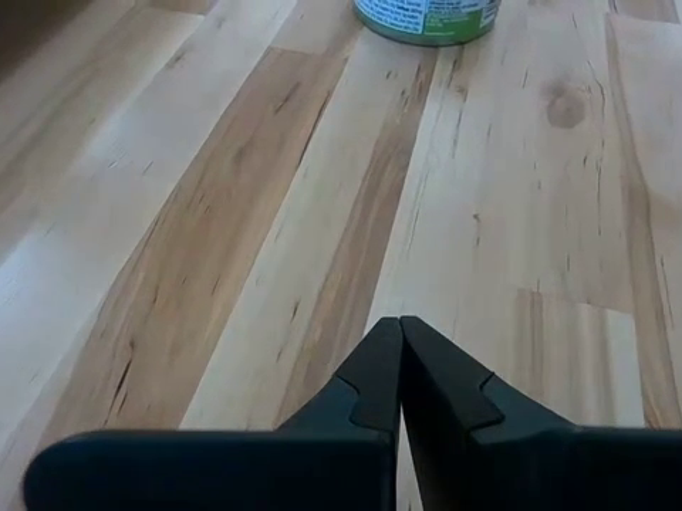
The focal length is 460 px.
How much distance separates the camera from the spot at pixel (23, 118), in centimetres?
21.0
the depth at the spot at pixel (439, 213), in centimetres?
17.7
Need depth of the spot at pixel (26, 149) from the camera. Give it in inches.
7.8
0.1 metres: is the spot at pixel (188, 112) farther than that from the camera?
Yes.
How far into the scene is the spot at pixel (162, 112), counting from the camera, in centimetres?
21.2
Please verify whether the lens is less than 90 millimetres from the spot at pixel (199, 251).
No.
